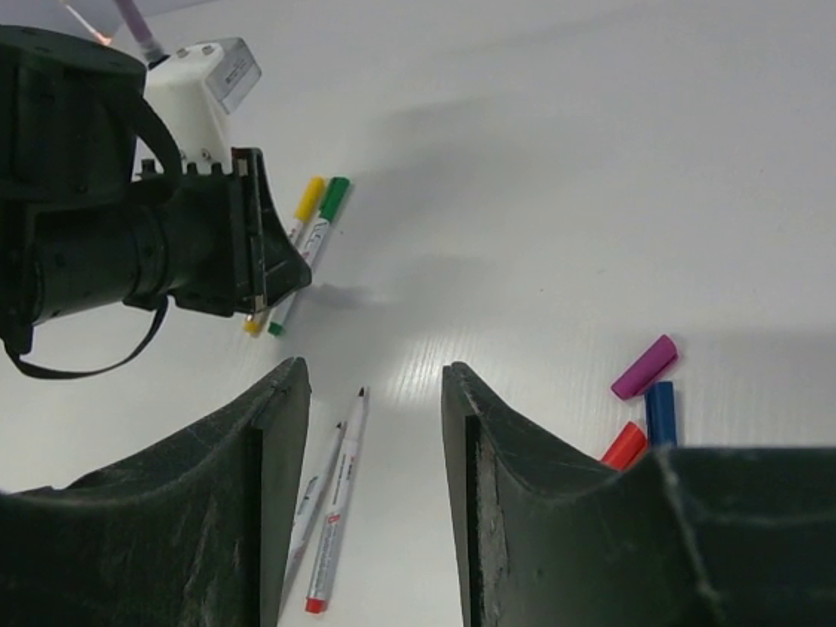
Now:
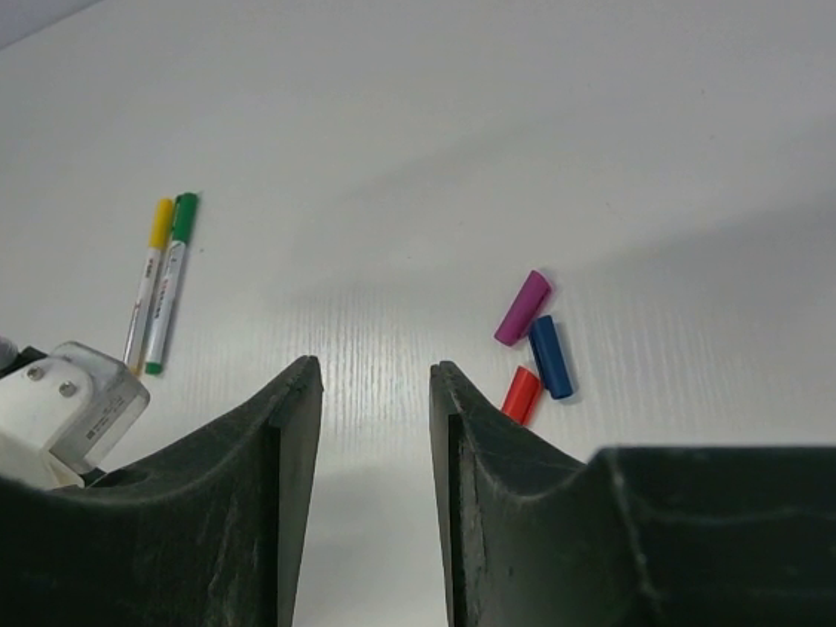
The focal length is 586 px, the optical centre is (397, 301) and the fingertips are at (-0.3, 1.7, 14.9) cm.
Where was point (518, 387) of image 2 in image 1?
[625, 441]
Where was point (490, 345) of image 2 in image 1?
[605, 395]
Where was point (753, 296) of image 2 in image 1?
out of view
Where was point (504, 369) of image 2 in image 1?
[613, 421]
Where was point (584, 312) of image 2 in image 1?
[706, 386]
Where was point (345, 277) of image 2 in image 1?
[473, 296]
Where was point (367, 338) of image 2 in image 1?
[480, 360]
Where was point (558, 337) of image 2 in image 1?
[675, 403]
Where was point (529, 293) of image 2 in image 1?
[655, 355]
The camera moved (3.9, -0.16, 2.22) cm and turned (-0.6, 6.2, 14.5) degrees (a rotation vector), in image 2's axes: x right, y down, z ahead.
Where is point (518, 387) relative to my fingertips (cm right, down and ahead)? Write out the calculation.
Match in image 1: (625, 441)
Lens distortion: small
Without the rotation = (625, 441) rotated by (0.6, -6.2, -14.5) degrees = (580, 378)
Shift in x = 580 - 518 = 62 px
Pixels from centre = 580 - 397 = 183 px
Depth = (focal length * move right - pixels from centre * move ahead) / shift = (586 * 3.9 - 183 * 2.22) / 62 = (2285.4 - 406.26) / 62 = 1879.14 / 62 = 30.3 cm
Right of the camera = (x - centre x) * depth / focal length = (518 - 397) * 30.3 / 586 = 6.3 cm
Down from the camera = (y - centre y) * depth / focal length = (387 - 301) * 30.3 / 586 = 4.4 cm
Offset = (right, down, depth) - fingertips = (6.3, 4.4, 30.3) - (-0.3, 1.7, 14.9) = (6.6, 2.7, 15.4) cm
Is that point where the fingertips would close? no
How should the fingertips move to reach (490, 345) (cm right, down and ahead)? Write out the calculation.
Match in image 1: (605, 395)
Lens distortion: small
Without the rotation = (605, 395) rotated by (0.6, -6.2, -14.5) degrees = (552, 340)
Shift in x = 552 - 490 = 62 px
Pixels from centre = 552 - 397 = 155 px
Depth = (focal length * move right - pixels from centre * move ahead) / shift = (586 * 3.9 - 155 * 2.22) / 62 = (2285.4 - 344.1) / 62 = 1941.3 / 62 = 31.3 cm
Right of the camera = (x - centre x) * depth / focal length = (490 - 397) * 31.3 / 586 = 5.0 cm
Down from the camera = (y - centre y) * depth / focal length = (345 - 301) * 31.3 / 586 = 2.4 cm
Offset = (right, down, depth) - fingertips = (5.0, 2.4, 31.3) - (-0.3, 1.7, 14.9) = (5.3, 0.7, 16.4) cm
Is that point where the fingertips would close? no
